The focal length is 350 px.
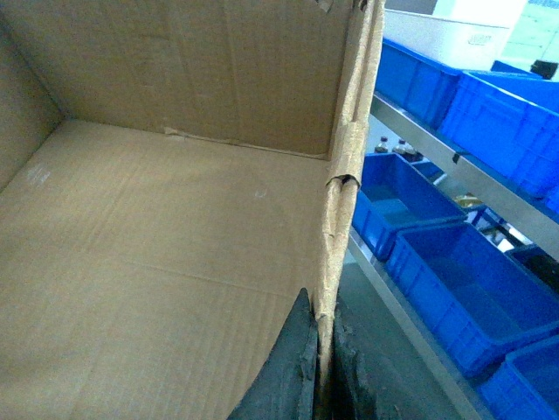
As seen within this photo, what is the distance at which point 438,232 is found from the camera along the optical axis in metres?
1.187

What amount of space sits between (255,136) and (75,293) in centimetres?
20.9

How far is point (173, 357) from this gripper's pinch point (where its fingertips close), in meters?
0.189

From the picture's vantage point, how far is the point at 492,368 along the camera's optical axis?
883 mm

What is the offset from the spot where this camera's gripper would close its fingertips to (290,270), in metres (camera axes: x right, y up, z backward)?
(-0.005, -0.021, -0.187)

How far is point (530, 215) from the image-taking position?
682 mm

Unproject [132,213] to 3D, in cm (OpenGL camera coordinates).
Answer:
(-14.0, 0.4, -32.0)

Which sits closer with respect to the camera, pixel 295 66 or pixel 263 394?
pixel 263 394

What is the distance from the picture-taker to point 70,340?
0.833ft

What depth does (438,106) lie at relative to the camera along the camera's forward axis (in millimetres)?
909

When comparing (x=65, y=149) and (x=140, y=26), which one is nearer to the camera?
(x=140, y=26)

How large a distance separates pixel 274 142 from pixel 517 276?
3.451 feet

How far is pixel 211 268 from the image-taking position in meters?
0.290

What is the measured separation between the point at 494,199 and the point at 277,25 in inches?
26.82

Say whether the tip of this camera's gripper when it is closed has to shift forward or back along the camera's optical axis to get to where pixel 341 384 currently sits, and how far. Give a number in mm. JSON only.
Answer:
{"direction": "back", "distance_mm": 27}

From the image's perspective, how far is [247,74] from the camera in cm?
28.9

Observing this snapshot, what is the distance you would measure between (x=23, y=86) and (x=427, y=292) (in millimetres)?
1020

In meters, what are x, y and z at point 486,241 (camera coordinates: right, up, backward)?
(0.662, -0.081, -1.151)

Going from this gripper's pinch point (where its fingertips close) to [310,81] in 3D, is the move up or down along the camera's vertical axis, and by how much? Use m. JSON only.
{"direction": "up", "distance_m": 0.132}

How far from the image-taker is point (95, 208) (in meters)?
0.322

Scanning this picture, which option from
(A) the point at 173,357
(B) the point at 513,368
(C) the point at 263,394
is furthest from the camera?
(B) the point at 513,368

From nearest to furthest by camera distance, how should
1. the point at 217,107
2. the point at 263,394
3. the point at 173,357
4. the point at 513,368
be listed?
the point at 263,394
the point at 173,357
the point at 217,107
the point at 513,368

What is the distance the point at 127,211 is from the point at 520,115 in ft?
2.489

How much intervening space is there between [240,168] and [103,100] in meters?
0.154

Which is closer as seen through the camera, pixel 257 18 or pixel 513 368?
pixel 257 18

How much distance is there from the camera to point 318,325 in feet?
0.269

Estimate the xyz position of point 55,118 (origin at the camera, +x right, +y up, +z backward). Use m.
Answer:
(-0.246, 0.106, -0.372)
